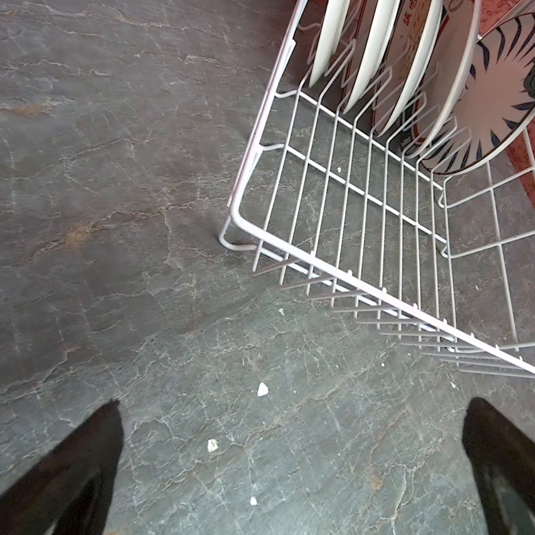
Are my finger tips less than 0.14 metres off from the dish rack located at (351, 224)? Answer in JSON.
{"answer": false}
